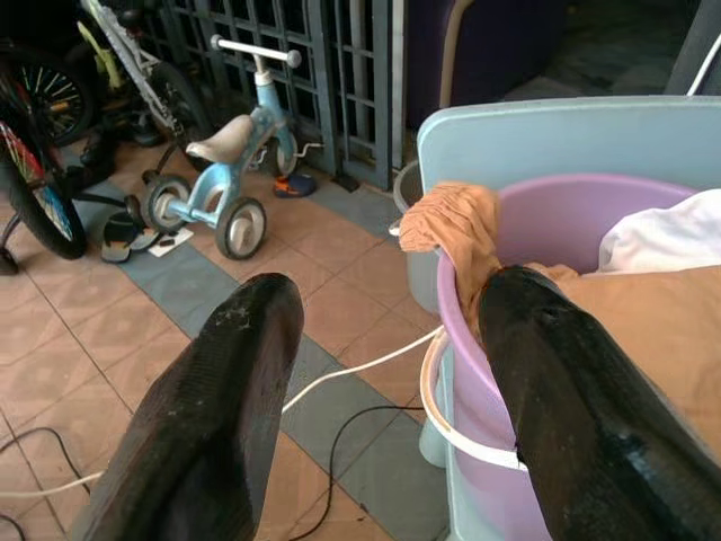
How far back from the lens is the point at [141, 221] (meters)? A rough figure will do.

Roughly 1.35 m.

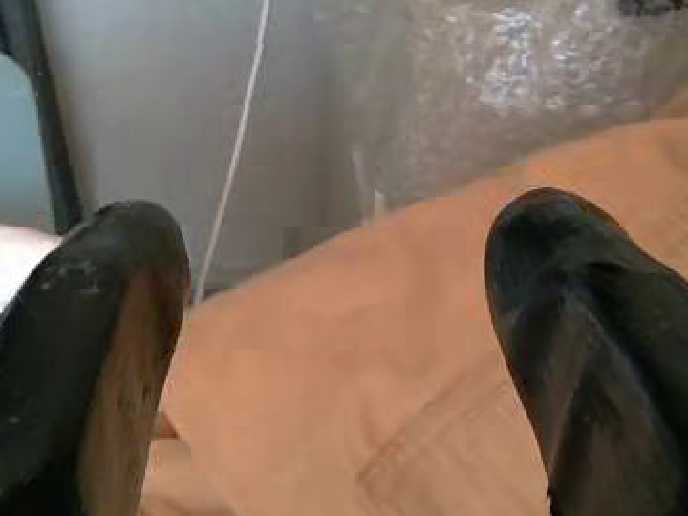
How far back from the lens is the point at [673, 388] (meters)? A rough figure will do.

Roughly 0.07 m.

